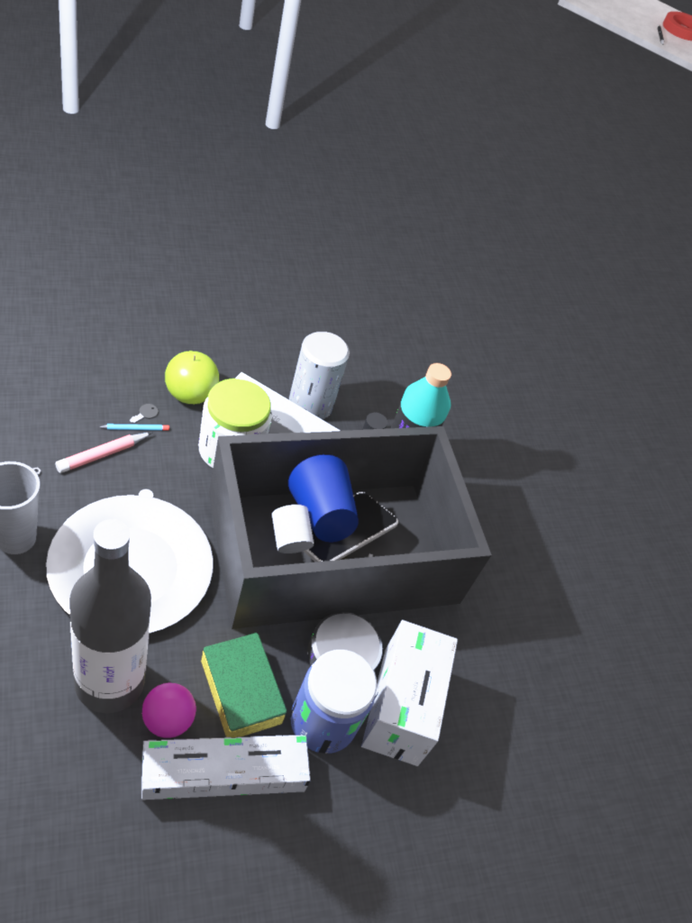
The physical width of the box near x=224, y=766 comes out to 57 mm.
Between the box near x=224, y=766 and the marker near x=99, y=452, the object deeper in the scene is the marker.
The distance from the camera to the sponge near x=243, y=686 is 972 mm.
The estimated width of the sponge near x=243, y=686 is 70 mm.
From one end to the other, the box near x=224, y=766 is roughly 172 mm.
